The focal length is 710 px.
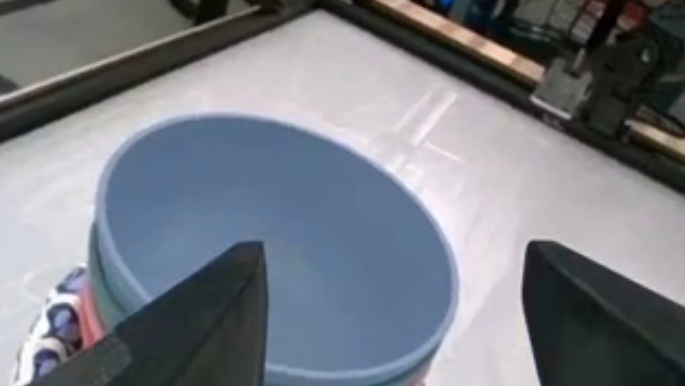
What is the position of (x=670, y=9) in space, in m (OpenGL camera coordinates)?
(0.347, 0.194, -0.746)

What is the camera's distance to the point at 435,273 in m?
0.256

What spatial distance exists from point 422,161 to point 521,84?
11.06 inches

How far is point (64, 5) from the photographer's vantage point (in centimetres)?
242.4

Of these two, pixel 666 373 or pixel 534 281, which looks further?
pixel 534 281

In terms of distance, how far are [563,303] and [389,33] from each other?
82.1 centimetres

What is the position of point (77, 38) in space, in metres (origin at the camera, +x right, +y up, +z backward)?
(-0.864, 0.506, -2.279)

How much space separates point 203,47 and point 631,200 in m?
0.472

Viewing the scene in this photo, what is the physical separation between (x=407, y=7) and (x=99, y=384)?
948 millimetres

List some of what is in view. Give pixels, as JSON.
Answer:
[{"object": "blue bowl", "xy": [268, 246]}]

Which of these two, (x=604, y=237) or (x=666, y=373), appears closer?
(x=666, y=373)

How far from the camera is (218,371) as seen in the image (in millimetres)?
79

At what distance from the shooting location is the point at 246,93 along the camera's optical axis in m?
0.674

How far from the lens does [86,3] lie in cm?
249.9

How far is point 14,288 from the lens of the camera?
15.85 inches

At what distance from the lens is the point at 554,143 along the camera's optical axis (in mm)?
815

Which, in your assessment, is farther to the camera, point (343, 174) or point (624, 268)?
point (624, 268)

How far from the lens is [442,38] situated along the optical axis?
36.68 inches
